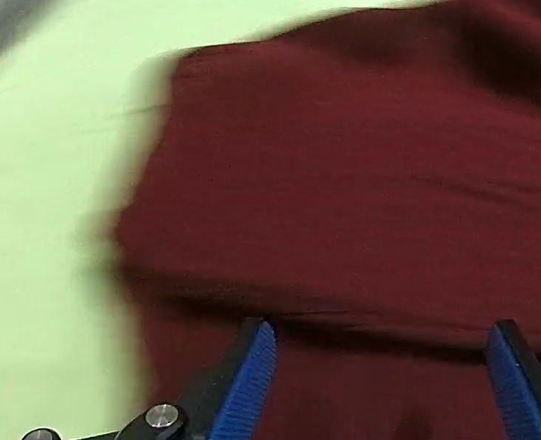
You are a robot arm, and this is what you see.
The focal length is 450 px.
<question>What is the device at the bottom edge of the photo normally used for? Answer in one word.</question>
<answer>Grasping</answer>
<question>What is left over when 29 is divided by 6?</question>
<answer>Dividing 29 by 6 leaves a remainder of 5.</answer>
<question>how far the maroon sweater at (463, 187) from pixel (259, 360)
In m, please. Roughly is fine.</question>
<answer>0.12</answer>
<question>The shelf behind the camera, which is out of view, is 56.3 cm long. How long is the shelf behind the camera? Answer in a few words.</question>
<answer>56.3 cm</answer>
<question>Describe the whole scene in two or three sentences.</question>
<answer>A large piece of dark maroon fabric with some folds lies on a pale green surface. Two gripper fingers with ridged blue pads reach in from the bottom edge. The picture is somewhat blurred, and a bit of something grey shows in the top left corner.</answer>
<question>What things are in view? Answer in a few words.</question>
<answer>Maroon fabric, pale green surface, blue-and-black gripper fingers</answer>
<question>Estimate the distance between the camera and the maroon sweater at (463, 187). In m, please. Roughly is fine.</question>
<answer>0.18</answer>
